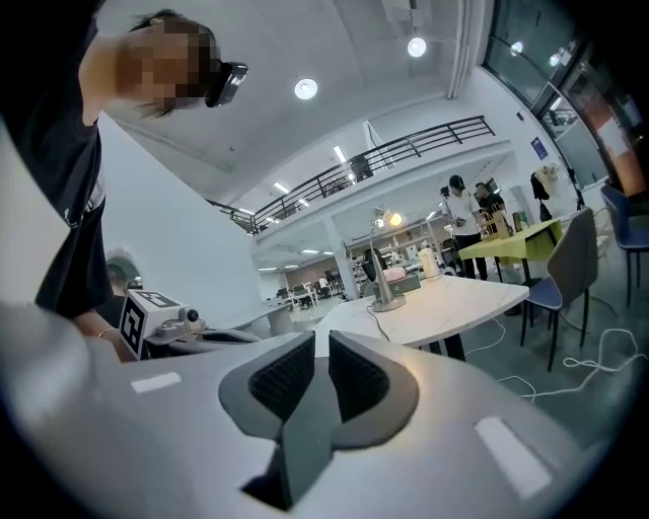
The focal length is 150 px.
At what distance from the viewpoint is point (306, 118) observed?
3.631 metres

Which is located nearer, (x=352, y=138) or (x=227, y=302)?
(x=227, y=302)

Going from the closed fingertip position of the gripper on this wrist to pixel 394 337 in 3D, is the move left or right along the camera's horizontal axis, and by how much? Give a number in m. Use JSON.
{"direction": "right", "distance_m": 0.190}

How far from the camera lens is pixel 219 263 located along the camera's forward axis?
5.785 feet

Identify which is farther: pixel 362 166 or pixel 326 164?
pixel 326 164

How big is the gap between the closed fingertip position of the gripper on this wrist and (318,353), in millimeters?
339

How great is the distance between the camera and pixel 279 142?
4109 mm

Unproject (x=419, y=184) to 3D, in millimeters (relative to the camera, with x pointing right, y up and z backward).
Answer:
(2355, 1698, -3116)

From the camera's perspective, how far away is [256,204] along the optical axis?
698.7 cm

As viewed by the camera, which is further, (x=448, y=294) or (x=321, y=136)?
(x=321, y=136)

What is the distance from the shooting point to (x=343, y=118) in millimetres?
3518

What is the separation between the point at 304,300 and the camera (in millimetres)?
7427

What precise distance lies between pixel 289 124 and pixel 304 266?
6.612 metres

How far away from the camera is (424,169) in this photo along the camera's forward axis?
2736 mm

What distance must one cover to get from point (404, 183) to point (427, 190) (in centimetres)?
124.3

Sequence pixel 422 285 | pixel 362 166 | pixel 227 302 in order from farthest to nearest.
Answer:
pixel 362 166
pixel 227 302
pixel 422 285

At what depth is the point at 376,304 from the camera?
621 mm

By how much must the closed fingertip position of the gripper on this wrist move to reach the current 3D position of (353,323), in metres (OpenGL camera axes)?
(0.129, -0.205, -0.438)

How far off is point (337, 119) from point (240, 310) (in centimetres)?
522.7

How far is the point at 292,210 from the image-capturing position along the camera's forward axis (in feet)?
14.803

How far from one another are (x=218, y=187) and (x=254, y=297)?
18.180 ft

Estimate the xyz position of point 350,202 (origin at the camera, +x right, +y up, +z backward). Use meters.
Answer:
(0.683, 1.250, -3.431)

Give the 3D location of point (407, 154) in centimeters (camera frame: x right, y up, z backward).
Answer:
(216.6, 254.8, -314.6)

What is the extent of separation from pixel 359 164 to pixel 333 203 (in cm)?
132.9

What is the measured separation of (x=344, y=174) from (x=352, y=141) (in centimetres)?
226.2

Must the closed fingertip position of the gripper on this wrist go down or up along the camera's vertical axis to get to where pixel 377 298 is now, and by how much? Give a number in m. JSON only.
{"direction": "down", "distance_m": 0.178}

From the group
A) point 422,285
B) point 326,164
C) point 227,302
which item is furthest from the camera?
point 326,164
